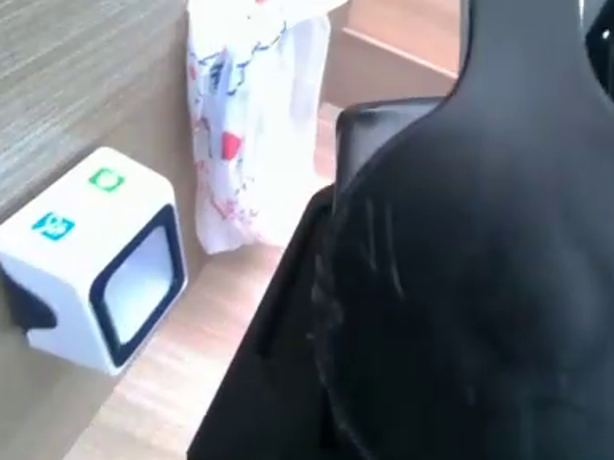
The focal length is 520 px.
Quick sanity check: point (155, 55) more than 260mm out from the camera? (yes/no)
Yes
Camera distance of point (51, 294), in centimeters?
The camera is 31.8cm from point (51, 294).
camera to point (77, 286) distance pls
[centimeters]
Roughly 30.2cm from the viewpoint.
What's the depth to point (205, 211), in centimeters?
Point (205, 211) sits about 58.8cm away.
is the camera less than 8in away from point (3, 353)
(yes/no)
No
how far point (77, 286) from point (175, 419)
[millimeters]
About 292mm, straight-line.
